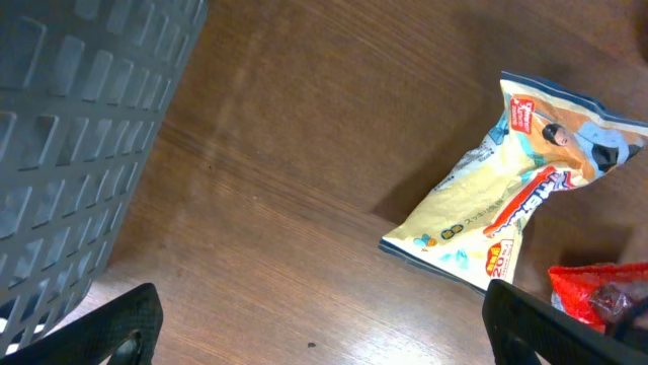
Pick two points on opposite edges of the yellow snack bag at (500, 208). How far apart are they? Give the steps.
Actual size: about 17.7 cm
Edges: (451, 277), (582, 96)
Apparent size = sqrt((582 - 451)^2 + (277 - 96)^2) = 223 px
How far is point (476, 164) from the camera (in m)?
0.300
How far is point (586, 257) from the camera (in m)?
0.332
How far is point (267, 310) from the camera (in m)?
0.331
